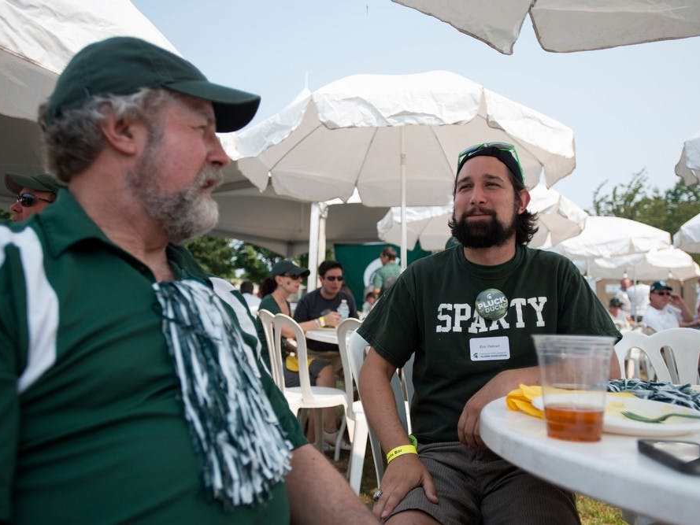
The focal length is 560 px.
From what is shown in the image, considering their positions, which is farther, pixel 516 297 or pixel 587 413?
pixel 516 297

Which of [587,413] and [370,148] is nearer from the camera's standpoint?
[587,413]

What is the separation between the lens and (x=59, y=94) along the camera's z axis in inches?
50.1

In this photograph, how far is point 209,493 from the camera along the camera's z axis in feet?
3.41

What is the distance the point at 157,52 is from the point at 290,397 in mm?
3306

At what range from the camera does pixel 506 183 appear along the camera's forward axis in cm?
227

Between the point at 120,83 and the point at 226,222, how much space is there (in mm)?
12753

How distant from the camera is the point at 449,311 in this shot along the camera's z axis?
6.73 ft

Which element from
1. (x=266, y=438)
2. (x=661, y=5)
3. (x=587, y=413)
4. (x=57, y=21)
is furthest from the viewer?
(x=57, y=21)

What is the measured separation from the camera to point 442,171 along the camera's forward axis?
5998 mm

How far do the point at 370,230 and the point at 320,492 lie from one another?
14513 mm

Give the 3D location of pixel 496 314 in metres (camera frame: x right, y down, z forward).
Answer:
(0.52, 0.19, 1.99)

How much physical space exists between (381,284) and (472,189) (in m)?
5.08

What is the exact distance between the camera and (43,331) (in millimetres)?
940

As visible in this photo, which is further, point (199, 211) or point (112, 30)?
point (112, 30)

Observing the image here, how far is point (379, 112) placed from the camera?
4040 millimetres

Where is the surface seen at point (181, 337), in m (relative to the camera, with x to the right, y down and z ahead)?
(-0.34, 0.15, 1.13)

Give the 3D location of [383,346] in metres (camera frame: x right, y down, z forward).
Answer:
(0.13, 0.32, 2.11)

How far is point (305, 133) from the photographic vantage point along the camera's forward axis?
17.3ft

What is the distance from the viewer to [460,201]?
2265 millimetres

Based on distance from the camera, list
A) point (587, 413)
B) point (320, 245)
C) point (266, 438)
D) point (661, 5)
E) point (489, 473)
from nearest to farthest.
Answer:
point (587, 413) → point (266, 438) → point (489, 473) → point (661, 5) → point (320, 245)

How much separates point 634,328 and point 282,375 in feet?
25.3

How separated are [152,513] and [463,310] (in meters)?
1.34
